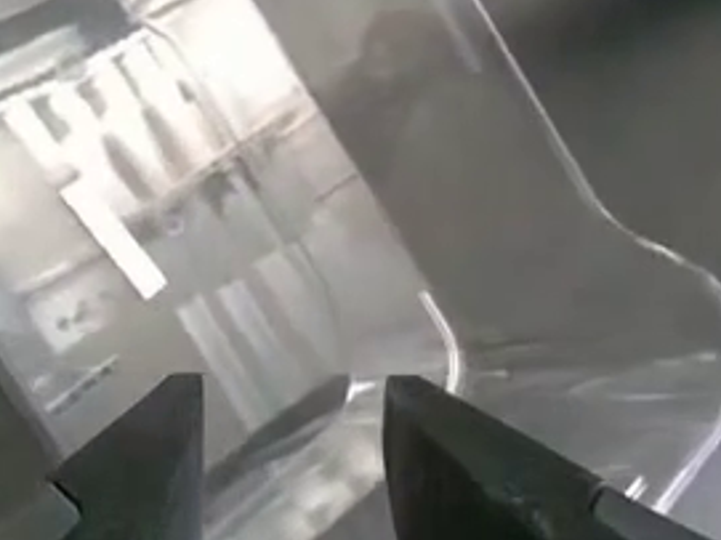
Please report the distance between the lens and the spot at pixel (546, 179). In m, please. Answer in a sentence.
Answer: Looking through the camera, the spot at pixel (546, 179) is about 0.376 m away.
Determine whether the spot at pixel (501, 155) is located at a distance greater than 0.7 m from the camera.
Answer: no
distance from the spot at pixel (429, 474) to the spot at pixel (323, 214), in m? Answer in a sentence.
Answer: The 3D distance between the spot at pixel (429, 474) and the spot at pixel (323, 214) comes to 0.232 m.
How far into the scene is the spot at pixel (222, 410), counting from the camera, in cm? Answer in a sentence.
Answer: Measured from the camera, the spot at pixel (222, 410) is 28.6 cm away.
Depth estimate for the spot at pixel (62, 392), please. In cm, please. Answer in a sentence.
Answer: Along the camera's viewing axis, the spot at pixel (62, 392) is 25.8 cm out.
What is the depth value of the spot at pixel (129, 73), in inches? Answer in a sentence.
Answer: Seen from the camera, the spot at pixel (129, 73) lies at a depth of 11.2 in.
